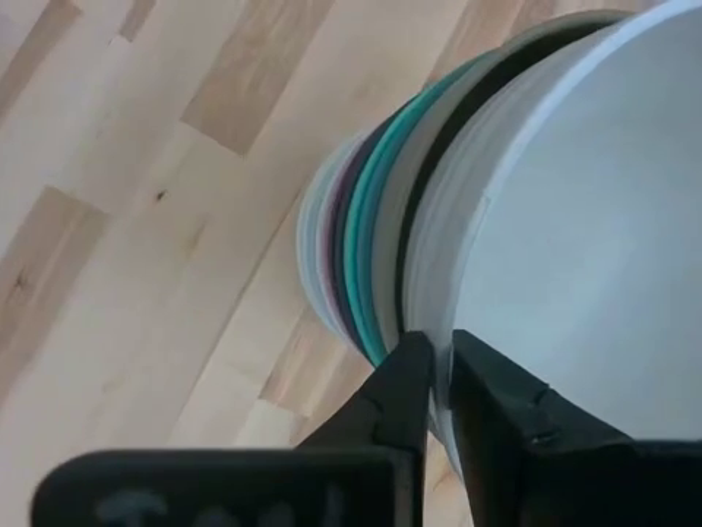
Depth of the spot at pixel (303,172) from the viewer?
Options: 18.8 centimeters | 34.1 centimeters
34.1 centimeters
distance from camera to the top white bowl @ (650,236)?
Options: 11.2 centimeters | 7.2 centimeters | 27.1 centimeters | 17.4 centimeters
17.4 centimeters
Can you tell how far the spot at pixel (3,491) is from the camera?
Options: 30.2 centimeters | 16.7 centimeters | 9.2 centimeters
30.2 centimeters
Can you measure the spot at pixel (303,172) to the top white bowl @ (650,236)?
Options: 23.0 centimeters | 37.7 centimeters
23.0 centimeters
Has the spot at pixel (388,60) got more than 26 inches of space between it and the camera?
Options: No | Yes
No
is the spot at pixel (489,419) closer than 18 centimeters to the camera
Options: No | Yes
Yes
